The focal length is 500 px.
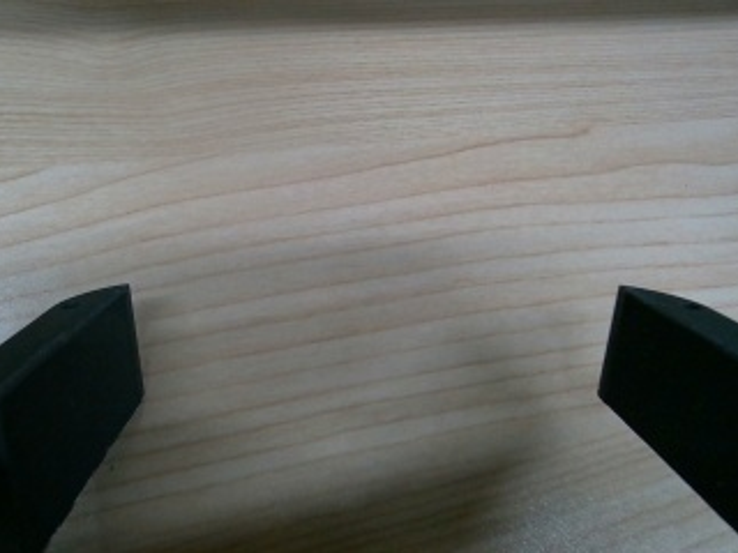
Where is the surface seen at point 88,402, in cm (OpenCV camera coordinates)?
(-4.4, 2.0, 7.4)

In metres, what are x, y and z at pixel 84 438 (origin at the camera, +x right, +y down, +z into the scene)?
(-0.044, 0.025, 0.073)

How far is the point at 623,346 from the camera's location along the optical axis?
0.314 ft

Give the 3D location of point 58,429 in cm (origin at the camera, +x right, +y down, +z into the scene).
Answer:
(-4.4, 2.2, 6.7)

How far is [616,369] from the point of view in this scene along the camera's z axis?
0.10 metres

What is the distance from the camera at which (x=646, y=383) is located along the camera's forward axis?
9.1 centimetres

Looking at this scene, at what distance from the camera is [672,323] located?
8.5 cm

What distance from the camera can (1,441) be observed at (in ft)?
0.18

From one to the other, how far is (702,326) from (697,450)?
0.062ft

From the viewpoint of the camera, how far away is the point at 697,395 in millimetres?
82

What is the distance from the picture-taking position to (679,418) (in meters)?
0.08

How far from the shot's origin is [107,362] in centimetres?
7.9

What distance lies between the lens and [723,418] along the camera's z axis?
78mm
